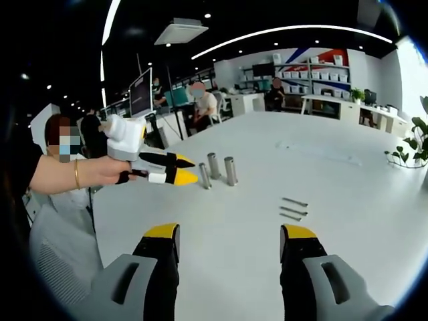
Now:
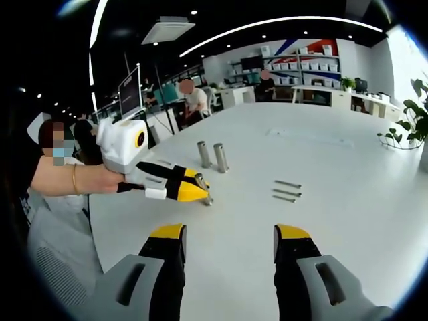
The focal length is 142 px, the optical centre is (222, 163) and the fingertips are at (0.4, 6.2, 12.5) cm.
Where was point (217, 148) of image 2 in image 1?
[227, 162]
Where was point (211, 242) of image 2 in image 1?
[216, 253]
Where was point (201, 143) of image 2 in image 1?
[212, 155]
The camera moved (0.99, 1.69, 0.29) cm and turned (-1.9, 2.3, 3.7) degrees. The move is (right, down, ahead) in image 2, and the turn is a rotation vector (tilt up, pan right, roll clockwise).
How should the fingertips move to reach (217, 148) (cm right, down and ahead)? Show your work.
Same point in image 1: (227, 162)
Lens distortion: small
Without the rotation = (227, 162) rotated by (1.9, -2.3, -3.7) degrees = (221, 157)
Shift in y = 157 - 148 = 9 px, too small to triangulate
Depth ≈ 29.3 cm
Right of the camera = (x - centre x) × depth / focal length = (217 - 222) × 29.3 / 142 = -1.0 cm
Down from the camera = (y - centre y) × depth / focal length = (148 - 163) × 29.3 / 142 = -3.1 cm
From the fingertips = (right, down, depth) - fingertips = (-1.0, -3.1, 29.3) - (0.4, 6.2, 12.5) = (-1.4, -9.3, 16.8) cm
Between the fingers? no
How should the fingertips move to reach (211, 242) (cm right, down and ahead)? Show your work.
Same point in image 1: (216, 253)
Lens distortion: too large to triangulate
Depth ≈ 18.1 cm
Right of the camera ≈ -1.6 cm
Down from the camera ≈ 11.3 cm
From the fingertips = (right, down, depth) - fingertips = (-1.6, 11.3, 18.1) - (0.4, 6.2, 12.5) = (-2.0, 5.1, 5.6) cm
Between the fingers? no
